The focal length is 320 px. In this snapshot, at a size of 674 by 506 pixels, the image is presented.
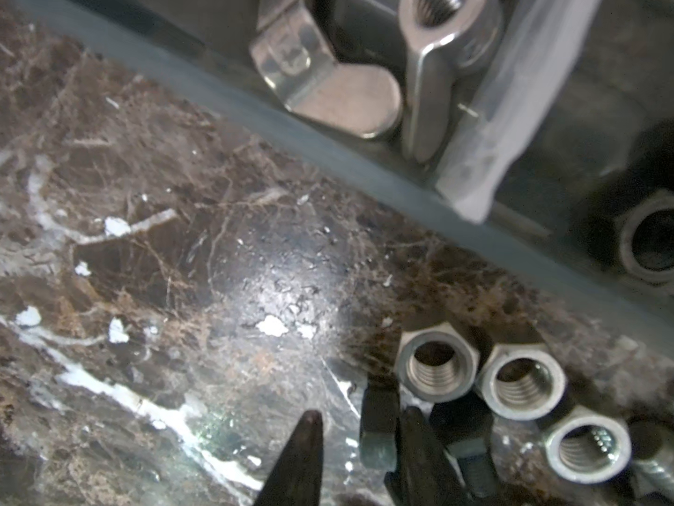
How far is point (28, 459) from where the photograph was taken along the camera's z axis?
6.29 inches

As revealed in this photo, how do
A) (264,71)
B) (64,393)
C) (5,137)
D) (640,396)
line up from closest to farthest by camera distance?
(264,71) < (640,396) < (5,137) < (64,393)

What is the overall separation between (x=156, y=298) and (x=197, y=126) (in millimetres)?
61

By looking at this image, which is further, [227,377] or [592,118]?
[227,377]

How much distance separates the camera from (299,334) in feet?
0.37

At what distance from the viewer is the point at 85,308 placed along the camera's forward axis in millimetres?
130

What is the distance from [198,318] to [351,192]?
0.07 m

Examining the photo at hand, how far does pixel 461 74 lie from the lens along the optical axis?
0.07 meters

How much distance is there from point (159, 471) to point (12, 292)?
0.09 m

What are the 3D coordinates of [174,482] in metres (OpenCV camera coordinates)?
(-0.070, 0.093, 0.145)

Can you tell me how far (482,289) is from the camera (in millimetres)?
97

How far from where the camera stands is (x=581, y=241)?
0.09 m

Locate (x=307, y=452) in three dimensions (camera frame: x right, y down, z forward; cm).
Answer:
(-0.7, 4.4, 7.6)

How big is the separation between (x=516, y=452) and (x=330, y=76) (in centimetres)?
12.8

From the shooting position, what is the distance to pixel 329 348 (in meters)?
0.11

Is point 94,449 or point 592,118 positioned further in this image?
point 94,449

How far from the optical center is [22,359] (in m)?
0.14

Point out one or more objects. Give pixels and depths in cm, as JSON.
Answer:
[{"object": "black screw", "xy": [378, 424], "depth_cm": 9.1}]
